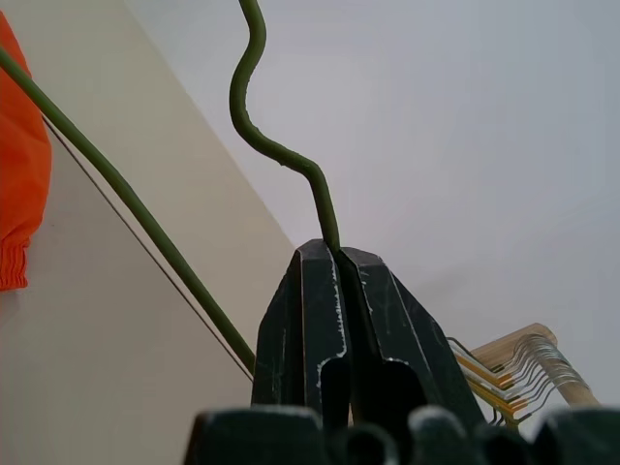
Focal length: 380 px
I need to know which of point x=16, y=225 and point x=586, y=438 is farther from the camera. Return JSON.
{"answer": "point x=16, y=225"}
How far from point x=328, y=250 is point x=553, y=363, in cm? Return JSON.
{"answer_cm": 51.7}
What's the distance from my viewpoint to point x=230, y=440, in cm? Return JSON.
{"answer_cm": 4.5}
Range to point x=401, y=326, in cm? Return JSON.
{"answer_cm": 6.3}
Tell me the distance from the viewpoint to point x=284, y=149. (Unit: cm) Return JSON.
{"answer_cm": 9.0}
